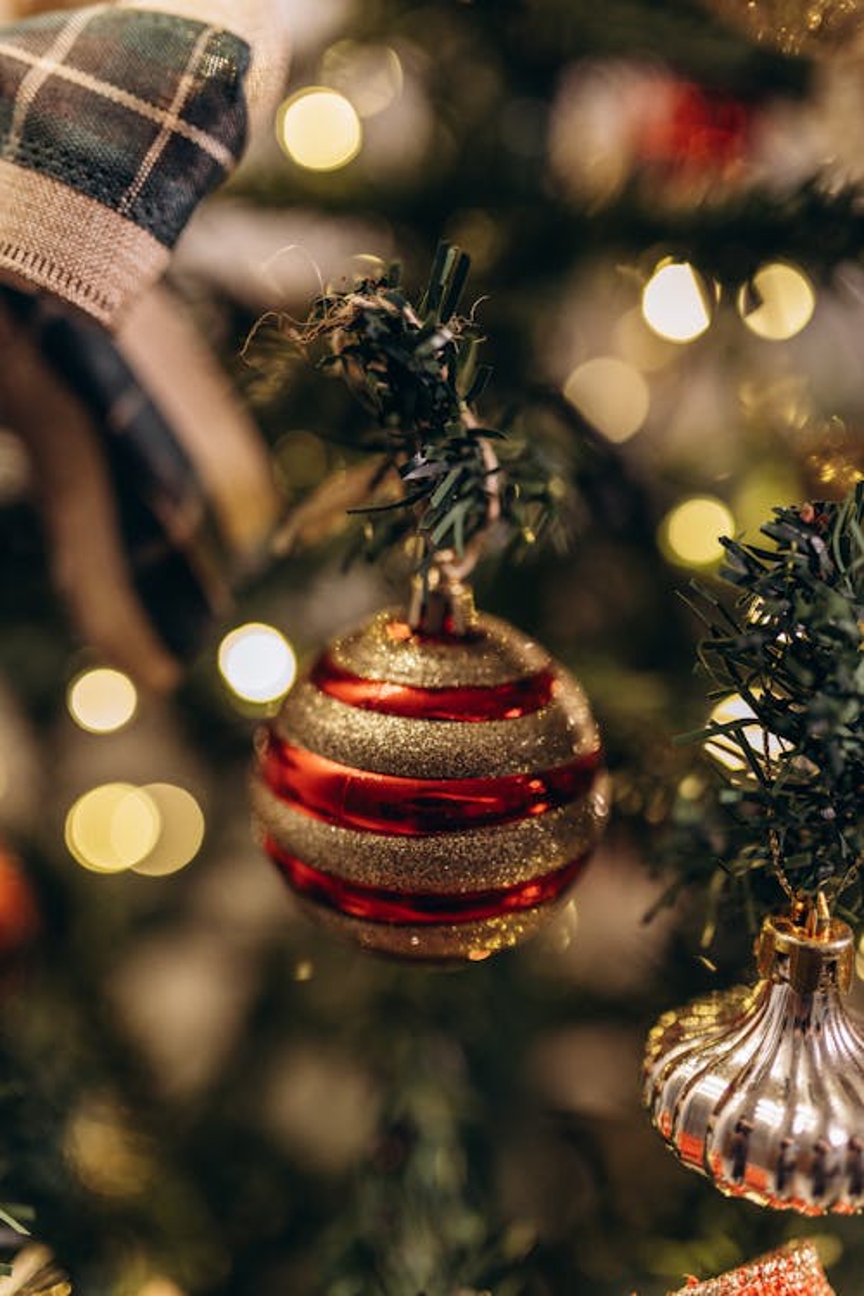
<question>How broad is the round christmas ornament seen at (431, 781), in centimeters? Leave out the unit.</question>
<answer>6.2</answer>
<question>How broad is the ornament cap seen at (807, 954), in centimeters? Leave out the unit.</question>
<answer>1.6</answer>
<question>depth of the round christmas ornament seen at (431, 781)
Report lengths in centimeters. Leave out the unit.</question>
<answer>26.8</answer>
